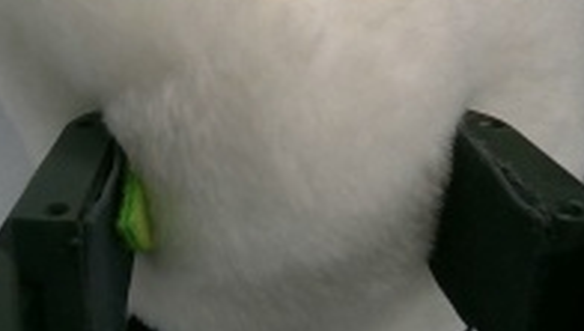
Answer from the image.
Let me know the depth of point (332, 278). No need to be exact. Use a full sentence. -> Point (332, 278) sits 11 centimetres from the camera.
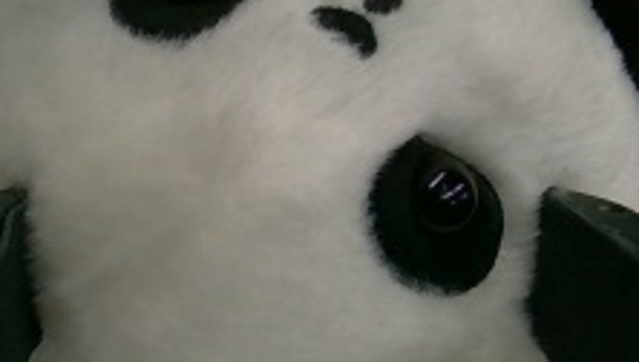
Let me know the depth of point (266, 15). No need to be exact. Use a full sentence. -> Point (266, 15) sits 9 centimetres from the camera.
